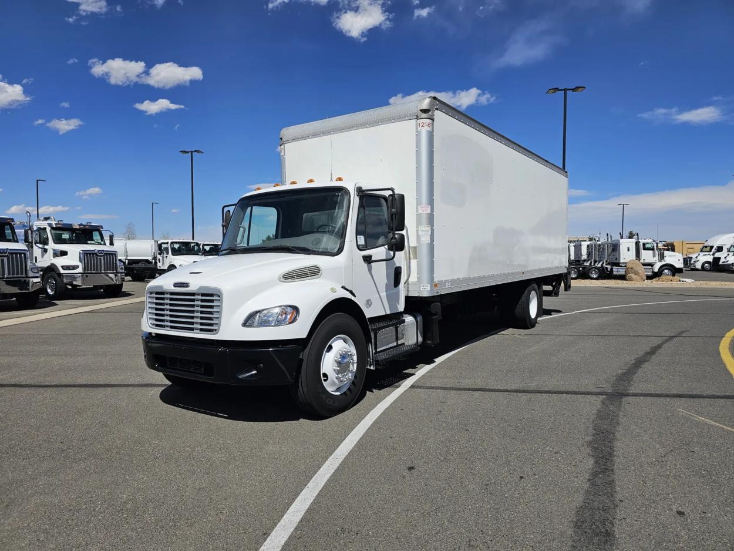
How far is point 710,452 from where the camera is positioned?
4.10 m

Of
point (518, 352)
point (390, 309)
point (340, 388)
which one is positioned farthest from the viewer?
point (518, 352)

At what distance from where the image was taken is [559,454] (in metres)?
4.09

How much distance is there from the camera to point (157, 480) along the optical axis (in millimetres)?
3676

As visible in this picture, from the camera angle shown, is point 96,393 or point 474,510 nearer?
point 474,510

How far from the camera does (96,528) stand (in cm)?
304

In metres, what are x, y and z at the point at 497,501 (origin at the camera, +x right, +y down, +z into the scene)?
(0.84, 1.46, 3.33)

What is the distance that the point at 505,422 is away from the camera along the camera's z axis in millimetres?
4840

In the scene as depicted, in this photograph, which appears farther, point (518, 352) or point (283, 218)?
point (518, 352)

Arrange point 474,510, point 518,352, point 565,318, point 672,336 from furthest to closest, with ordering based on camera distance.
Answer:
point 565,318 → point 672,336 → point 518,352 → point 474,510

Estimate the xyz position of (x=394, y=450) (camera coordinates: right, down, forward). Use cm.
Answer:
(23, 142, 420)

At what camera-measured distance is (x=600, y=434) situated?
449 centimetres

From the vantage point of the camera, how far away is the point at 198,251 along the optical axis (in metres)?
26.1

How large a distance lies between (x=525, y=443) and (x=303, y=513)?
205 centimetres

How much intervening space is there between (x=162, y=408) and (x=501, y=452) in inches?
135

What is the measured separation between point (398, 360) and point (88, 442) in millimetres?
4468

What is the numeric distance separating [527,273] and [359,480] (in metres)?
7.34

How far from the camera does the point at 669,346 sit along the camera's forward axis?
8.70 m

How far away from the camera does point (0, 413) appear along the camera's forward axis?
205 inches

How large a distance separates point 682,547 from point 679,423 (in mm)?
2304

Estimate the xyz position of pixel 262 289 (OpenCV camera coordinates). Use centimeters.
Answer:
(-95, 13, 469)

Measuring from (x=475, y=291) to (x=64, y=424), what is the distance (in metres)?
6.38

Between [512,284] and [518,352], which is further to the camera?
[512,284]
